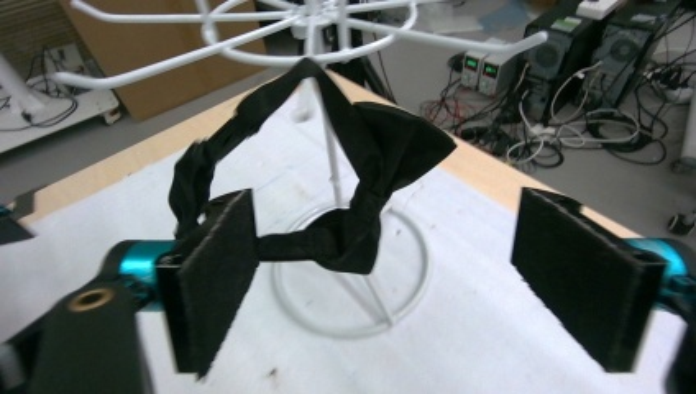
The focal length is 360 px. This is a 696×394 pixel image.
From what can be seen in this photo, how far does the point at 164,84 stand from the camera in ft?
5.633

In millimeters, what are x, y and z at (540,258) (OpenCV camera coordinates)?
(51, 16, 93)

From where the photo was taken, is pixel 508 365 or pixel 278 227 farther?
pixel 278 227

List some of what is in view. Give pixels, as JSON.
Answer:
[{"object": "black fabric band", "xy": [361, 148]}]

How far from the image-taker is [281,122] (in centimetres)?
47.1

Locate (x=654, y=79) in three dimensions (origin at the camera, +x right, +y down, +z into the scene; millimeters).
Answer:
(1325, -505, 1531)

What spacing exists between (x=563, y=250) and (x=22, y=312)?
16.21 inches

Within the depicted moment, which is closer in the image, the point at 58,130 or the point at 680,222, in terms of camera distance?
the point at 680,222

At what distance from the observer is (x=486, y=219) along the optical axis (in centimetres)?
33.0

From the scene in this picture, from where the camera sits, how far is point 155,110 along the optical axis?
1.758m

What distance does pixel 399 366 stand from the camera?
0.250 meters

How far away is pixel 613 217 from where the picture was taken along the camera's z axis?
110.7cm

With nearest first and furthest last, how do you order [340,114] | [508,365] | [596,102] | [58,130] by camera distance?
1. [340,114]
2. [508,365]
3. [596,102]
4. [58,130]

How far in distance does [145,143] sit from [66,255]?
0.197 m

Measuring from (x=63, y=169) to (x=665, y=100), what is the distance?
2.572m

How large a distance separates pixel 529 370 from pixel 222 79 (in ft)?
6.415

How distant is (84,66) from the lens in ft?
5.744

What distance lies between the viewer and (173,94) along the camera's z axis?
1761 mm
